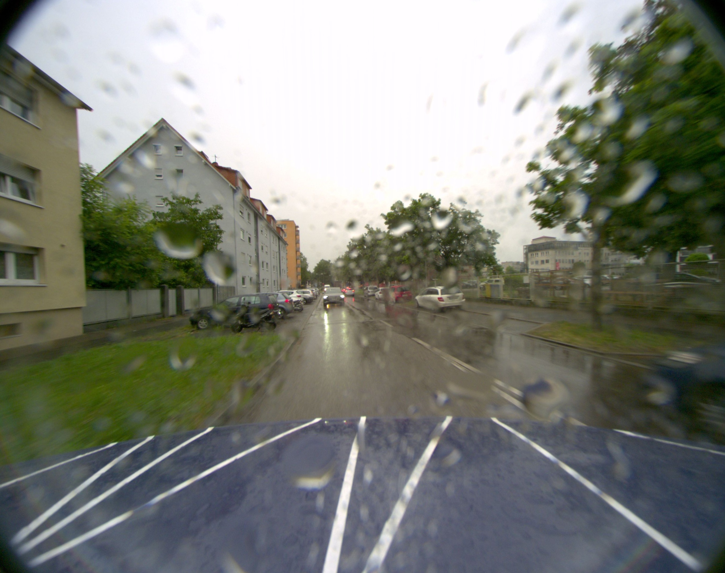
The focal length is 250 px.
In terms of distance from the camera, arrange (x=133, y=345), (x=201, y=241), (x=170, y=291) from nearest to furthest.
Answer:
1. (x=133, y=345)
2. (x=170, y=291)
3. (x=201, y=241)

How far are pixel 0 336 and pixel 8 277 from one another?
1773 millimetres

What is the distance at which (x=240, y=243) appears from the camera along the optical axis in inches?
1124

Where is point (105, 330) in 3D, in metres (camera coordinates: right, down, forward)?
(-11.27, 1.78, 11.08)

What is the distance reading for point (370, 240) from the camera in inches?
1254

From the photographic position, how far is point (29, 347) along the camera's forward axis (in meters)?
8.15

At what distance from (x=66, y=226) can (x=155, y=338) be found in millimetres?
5296

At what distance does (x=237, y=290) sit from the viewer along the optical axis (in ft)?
88.5

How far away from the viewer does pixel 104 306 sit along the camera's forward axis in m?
11.2

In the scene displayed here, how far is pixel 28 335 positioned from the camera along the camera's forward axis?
8172mm

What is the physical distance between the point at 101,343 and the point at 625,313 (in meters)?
18.9

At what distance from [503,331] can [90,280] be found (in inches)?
661

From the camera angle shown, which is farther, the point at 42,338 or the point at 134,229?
the point at 134,229

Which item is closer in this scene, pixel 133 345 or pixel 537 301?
pixel 133 345

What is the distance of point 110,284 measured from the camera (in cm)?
1160

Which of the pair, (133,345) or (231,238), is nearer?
(133,345)

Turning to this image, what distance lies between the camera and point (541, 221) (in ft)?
25.1

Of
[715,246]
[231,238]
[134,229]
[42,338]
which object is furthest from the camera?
[231,238]

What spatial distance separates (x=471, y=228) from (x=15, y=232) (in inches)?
1197

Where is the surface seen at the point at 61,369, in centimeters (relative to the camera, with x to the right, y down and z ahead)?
(-632, 167, 532)

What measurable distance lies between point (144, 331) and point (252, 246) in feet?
78.2

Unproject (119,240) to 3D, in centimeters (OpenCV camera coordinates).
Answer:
(-1047, -210, 1089)

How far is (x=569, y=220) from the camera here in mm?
7129
